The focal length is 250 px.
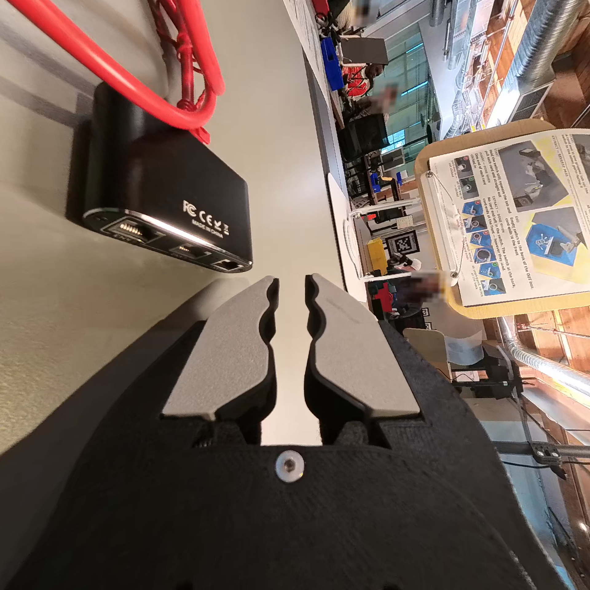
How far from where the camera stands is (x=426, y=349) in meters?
1.651

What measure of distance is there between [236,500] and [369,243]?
6.772 ft

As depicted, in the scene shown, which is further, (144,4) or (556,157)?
(556,157)

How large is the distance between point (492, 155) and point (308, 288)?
0.531m

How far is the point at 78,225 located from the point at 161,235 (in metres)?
0.025

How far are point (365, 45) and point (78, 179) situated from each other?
10.719 ft

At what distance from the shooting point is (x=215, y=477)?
0.158 ft

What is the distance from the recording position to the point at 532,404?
474.0 centimetres

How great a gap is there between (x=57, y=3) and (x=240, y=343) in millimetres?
141

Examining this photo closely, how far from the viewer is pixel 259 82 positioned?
244mm

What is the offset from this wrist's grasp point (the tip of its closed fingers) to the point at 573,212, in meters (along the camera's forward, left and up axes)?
(0.257, -0.453, 0.125)

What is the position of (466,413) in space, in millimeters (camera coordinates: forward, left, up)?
(63, -44, -30)

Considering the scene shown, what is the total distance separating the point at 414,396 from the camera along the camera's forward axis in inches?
2.65

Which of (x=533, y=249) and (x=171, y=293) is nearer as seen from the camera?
(x=171, y=293)

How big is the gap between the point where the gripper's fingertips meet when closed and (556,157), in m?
0.569

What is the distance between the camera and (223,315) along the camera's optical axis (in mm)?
97

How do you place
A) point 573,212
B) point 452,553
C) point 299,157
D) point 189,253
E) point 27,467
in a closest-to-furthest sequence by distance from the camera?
point 452,553
point 27,467
point 189,253
point 299,157
point 573,212

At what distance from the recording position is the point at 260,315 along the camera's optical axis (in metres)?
0.097

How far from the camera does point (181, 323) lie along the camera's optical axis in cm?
11.2

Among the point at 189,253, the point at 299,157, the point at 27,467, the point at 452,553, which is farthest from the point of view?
the point at 299,157

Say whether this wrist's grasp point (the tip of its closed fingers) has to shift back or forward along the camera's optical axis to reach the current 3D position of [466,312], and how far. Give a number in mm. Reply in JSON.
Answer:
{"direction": "forward", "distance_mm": 273}

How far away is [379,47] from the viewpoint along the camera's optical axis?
2.321 m

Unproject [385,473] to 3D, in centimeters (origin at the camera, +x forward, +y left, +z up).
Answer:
(4.9, -1.8, -3.5)

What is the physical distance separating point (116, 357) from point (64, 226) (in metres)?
0.046

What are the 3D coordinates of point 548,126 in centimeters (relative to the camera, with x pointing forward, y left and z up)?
(43.5, -44.5, 29.7)

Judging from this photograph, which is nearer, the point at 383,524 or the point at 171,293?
the point at 383,524

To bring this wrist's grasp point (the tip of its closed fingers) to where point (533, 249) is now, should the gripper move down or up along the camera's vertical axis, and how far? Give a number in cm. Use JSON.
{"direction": "up", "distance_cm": 6.6}
